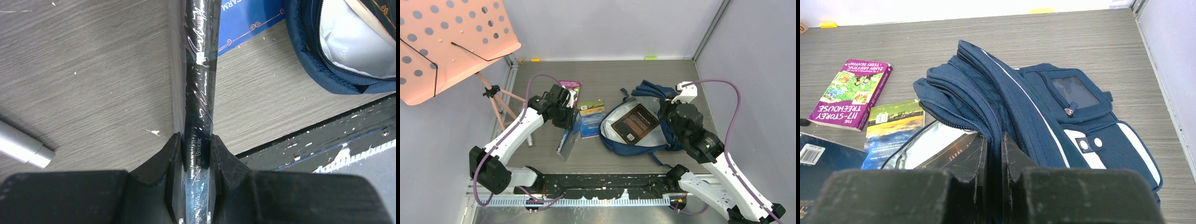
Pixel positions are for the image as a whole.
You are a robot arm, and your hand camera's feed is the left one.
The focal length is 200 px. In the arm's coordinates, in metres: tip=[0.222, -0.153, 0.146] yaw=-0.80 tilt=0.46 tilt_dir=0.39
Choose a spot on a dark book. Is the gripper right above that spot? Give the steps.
Dark book: pixel (200, 70)
Spot straight below the gripper: (193, 137)
Offset right in the image ~ 0.000 m
Offset up in the image ~ 0.056 m
Image right, in the arm's axes = (cos(yaw), sin(yaw)) = (cos(-0.80), sin(-0.80)) = (0.697, -0.717)
Image up, in the arm's axes = (-sin(yaw), cos(yaw)) = (0.717, 0.697)
Move = offset right * image right + offset up * image up = 0.000 * (0.697, -0.717) + 0.056 * (0.717, 0.697) = (0.040, 0.039) m
New position = tip + move = (0.222, -0.153) + (0.040, 0.039) = (0.262, -0.114) m
Distance to move = sqrt(0.040**2 + 0.039**2) = 0.056 m
Lined up (within 0.02 m)? 0.056 >= 0.02, so no
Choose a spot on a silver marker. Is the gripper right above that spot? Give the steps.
Silver marker: pixel (21, 147)
Spot straight below the gripper: (193, 137)
Offset right in the image ~ -0.197 m
Offset up in the image ~ -0.064 m
Image right, in the arm's axes = (cos(yaw), sin(yaw)) = (cos(-0.80), sin(-0.80)) = (0.697, -0.717)
Image up, in the arm's axes = (-sin(yaw), cos(yaw)) = (0.717, 0.697)
Move = offset right * image right + offset up * image up = -0.197 * (0.697, -0.717) + (-0.064) * (0.717, 0.697) = (-0.183, 0.097) m
New position = tip + move = (0.222, -0.153) + (-0.183, 0.097) = (0.039, -0.056) m
Distance to move = sqrt((-0.183)**2 + 0.097**2) = 0.207 m
Lined up (within 0.02 m)? 0.207 >= 0.02, so no
